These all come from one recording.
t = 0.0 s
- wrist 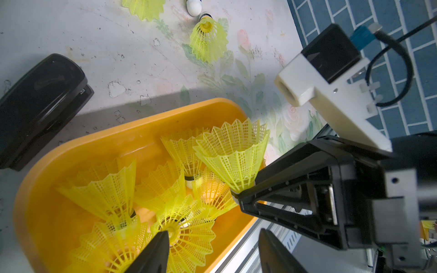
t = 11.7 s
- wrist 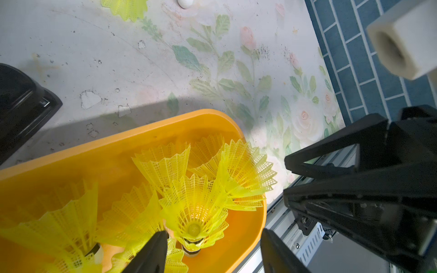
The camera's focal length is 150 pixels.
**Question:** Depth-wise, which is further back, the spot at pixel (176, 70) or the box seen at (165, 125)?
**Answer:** The spot at pixel (176, 70), it's more distant.

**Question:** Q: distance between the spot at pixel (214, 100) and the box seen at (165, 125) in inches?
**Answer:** Around 5.3 in.

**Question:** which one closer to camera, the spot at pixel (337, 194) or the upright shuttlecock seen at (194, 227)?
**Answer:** That's the spot at pixel (337, 194).

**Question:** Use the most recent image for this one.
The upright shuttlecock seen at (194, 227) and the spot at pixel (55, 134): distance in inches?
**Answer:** Somewhere around 6.6 in.

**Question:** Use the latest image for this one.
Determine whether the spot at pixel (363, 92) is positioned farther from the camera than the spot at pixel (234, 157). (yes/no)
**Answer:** Yes

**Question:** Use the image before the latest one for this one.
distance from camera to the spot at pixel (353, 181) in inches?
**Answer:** Approximately 4.1 in.

